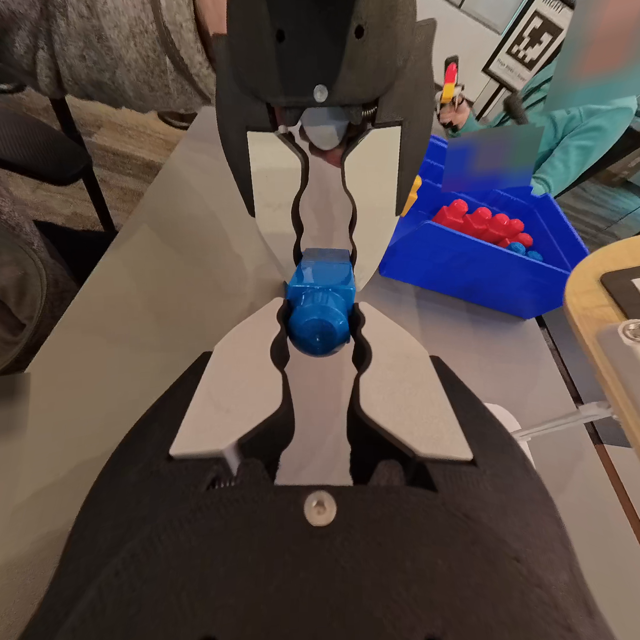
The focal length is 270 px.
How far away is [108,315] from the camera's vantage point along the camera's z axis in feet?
0.742

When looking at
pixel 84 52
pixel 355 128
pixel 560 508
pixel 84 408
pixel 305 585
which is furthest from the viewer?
pixel 560 508

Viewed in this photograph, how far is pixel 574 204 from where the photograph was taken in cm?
327.3

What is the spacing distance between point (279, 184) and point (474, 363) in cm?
32.1

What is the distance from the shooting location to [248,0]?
10.0 cm

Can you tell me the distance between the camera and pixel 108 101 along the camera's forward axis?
26.3cm

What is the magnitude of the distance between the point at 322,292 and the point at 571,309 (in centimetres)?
16.6

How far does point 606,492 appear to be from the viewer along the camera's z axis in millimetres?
303

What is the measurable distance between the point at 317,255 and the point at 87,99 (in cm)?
30.6

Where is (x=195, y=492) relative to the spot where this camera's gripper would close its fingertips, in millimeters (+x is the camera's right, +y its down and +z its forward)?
(-26, 43, -89)

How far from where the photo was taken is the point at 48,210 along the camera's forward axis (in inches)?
43.56

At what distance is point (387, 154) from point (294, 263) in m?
0.075

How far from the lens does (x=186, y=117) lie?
156.9 centimetres

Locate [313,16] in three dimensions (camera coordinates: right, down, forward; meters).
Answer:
(-0.002, -0.114, 0.101)

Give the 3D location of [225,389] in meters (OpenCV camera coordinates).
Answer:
(-0.028, 0.021, 0.079)

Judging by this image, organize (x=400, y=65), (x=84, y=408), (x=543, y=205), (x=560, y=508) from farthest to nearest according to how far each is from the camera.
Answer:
(x=543, y=205) → (x=560, y=508) → (x=84, y=408) → (x=400, y=65)

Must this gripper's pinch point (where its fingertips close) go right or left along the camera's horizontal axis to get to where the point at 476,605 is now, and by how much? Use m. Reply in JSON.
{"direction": "right", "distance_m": 0.023}

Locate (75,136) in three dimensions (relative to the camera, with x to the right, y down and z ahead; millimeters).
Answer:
(-523, -393, 574)

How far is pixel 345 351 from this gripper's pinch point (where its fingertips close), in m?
0.149

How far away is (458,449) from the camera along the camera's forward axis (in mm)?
64

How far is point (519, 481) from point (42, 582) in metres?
0.239

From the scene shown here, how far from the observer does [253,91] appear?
116 millimetres

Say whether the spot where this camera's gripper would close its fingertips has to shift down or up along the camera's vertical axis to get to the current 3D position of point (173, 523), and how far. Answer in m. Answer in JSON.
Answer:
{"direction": "down", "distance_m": 0.044}

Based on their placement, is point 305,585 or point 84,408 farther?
point 84,408

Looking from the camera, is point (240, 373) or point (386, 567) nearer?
point (386, 567)

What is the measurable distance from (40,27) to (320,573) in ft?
1.270
